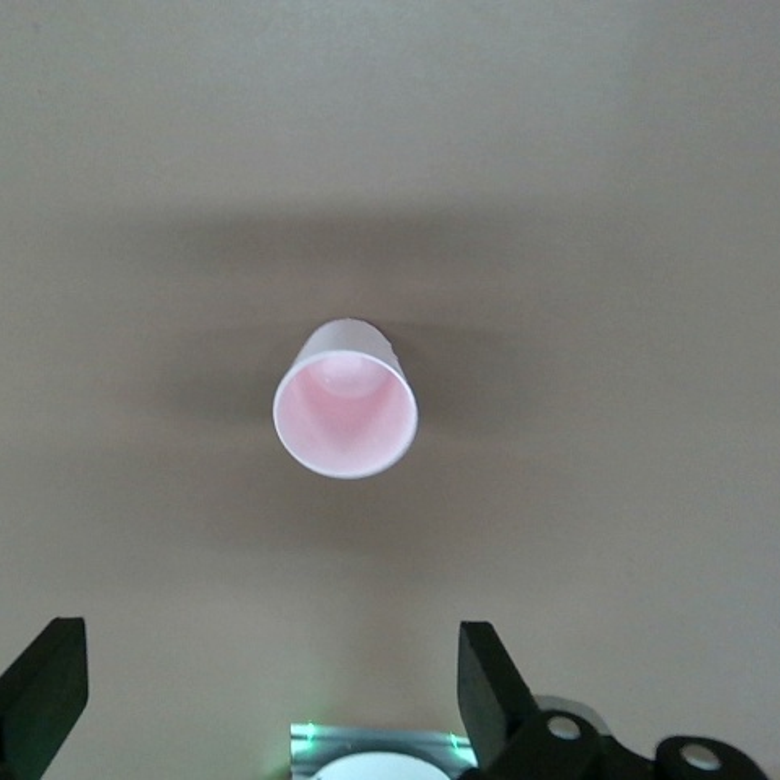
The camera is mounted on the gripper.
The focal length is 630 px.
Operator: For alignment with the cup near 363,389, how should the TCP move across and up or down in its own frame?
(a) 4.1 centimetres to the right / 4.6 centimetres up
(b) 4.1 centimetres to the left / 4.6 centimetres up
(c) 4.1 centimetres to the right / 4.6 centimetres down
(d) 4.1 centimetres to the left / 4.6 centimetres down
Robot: a
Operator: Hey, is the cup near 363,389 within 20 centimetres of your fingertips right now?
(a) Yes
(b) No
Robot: b
